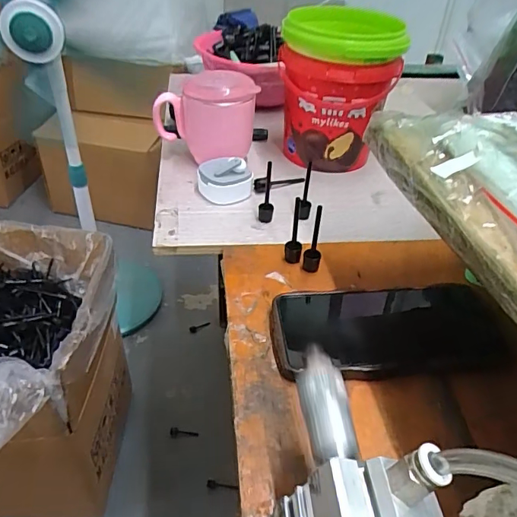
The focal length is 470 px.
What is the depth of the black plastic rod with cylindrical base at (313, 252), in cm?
39.5
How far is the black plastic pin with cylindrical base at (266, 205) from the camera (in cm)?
46.0
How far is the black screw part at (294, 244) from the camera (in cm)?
40.5
